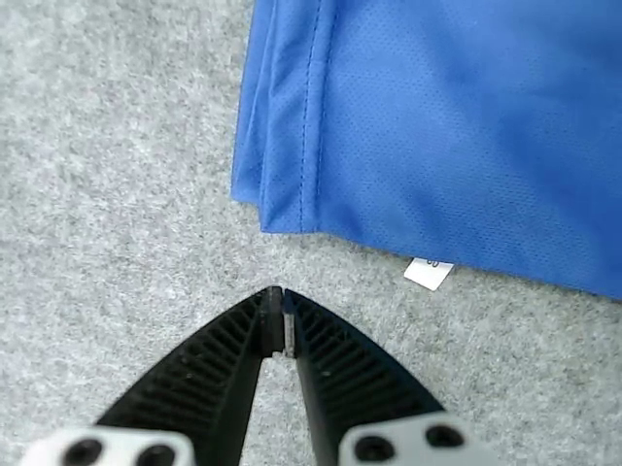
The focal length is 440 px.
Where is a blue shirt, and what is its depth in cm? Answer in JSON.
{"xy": [437, 127], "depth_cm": 13.9}
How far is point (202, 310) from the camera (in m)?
0.171
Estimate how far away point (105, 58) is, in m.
0.148
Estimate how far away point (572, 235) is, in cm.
14.4
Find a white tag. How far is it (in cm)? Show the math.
Location: (428, 273)
Opposite edges: (410, 261), (444, 279)
Size in pixels = √((444 − 410)² + (279 − 261)²) = 38 px
Actual size ≈ 1.4 cm
Distance from the camera = focal length × actual size ÷ size in pixels = 440 × 1.4 ÷ 38 = 16.2 cm
